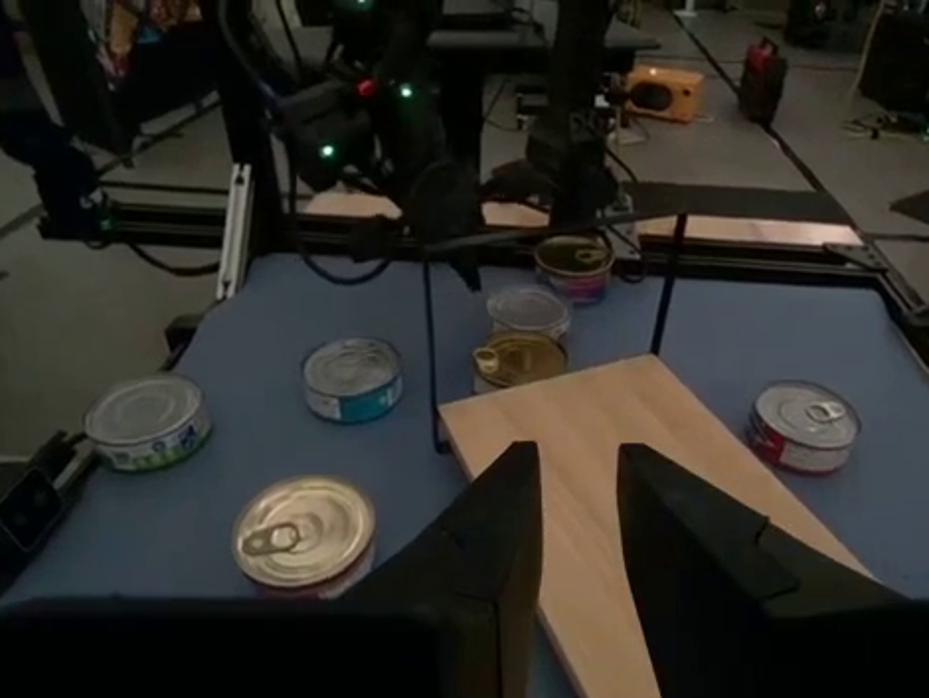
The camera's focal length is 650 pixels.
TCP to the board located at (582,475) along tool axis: 0.29 meters
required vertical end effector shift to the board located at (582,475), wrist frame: down: 0.17 meters
